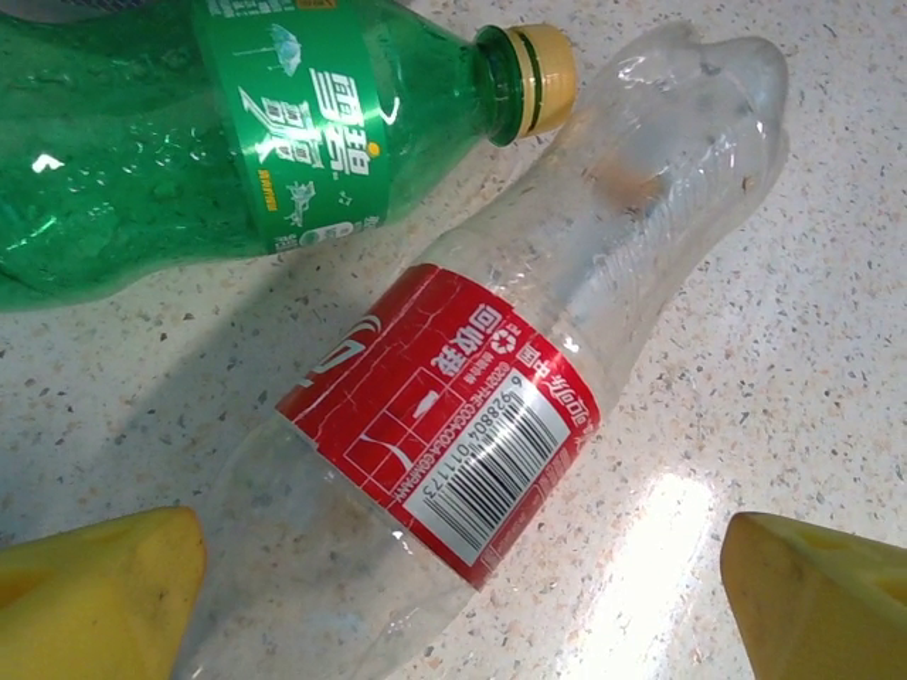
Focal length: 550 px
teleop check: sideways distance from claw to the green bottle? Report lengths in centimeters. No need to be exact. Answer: left: 6 cm
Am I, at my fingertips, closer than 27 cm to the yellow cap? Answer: yes
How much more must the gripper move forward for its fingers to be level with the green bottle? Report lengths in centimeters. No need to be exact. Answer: ~5 cm
